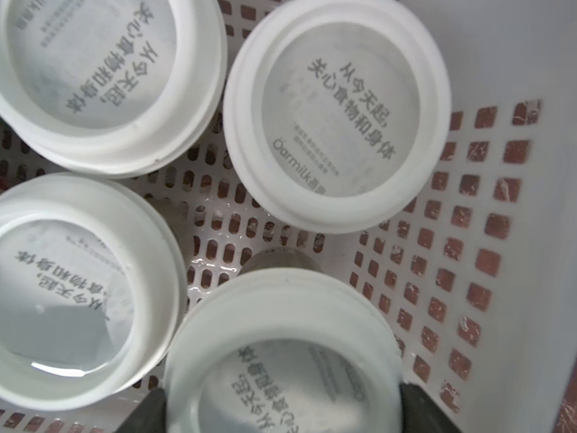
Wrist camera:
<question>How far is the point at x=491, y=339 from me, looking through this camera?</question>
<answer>3.7in</answer>
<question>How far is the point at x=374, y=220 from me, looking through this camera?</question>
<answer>4.1in</answer>
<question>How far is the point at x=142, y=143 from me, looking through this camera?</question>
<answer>3.8in</answer>
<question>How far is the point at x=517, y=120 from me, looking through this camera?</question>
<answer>3.8in</answer>
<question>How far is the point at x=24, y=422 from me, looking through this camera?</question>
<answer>6.8in</answer>
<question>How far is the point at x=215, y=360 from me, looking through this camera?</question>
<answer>3.2in</answer>
